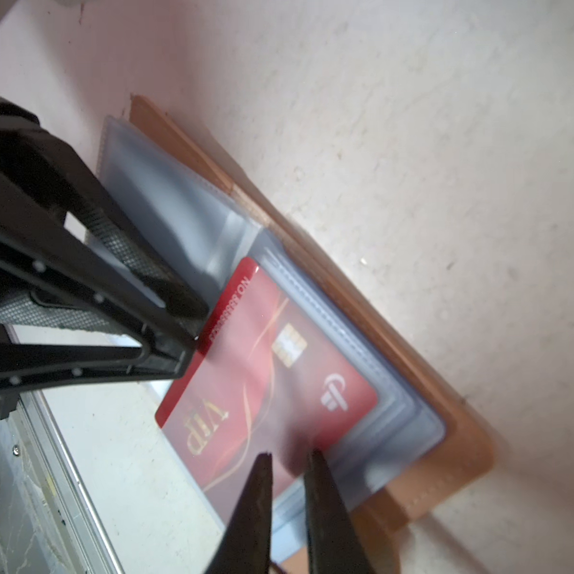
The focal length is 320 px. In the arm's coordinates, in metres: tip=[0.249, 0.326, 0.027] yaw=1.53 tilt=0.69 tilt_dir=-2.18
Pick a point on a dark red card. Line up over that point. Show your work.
Dark red card: at (260, 378)
Where the gripper would land: (296, 459)
Error right in the picture ~ -0.013 m
Error up in the picture ~ 0.021 m
Picture right, in the arm's axes = (cos(yaw), sin(yaw)) = (cos(1.53), sin(1.53)) = (0.041, 0.999)
Picture up, in the arm's axes = (-sin(yaw), cos(yaw)) = (-0.999, 0.041)
Move = error right * picture right + error up * picture up = -0.013 * (0.041, 0.999) + 0.021 * (-0.999, 0.041) = (-0.022, -0.012) m
New position = tip + move = (0.249, 0.326) + (-0.022, -0.012) = (0.227, 0.314) m
Distance to move = sqrt((-0.022)**2 + (-0.012)**2) = 0.025 m
Already lined up (within 0.02 m)? 0.025 >= 0.02, so no
